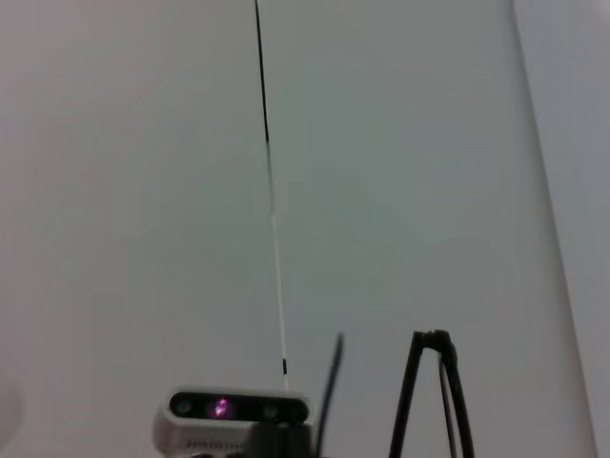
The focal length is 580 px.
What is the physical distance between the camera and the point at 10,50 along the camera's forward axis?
2.047 ft

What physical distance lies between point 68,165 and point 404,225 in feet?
1.216

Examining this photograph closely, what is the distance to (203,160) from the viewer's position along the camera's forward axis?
0.630 meters

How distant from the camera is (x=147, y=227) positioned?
615 mm

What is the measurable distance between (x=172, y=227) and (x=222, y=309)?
10.7 centimetres

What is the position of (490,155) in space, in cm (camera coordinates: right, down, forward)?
(20.9, -8.8, 67.8)

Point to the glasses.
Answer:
(407,391)

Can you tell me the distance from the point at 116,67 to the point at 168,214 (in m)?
0.175

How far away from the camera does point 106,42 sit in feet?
2.118

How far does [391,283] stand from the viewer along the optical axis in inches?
24.41

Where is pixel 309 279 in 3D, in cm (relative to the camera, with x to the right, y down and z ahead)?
(-0.2, 5.1, 60.8)

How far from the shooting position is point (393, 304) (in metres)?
0.616

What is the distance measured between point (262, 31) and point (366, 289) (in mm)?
312

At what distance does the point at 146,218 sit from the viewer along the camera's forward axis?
24.23 inches

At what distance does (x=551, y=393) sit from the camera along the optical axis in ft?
2.117
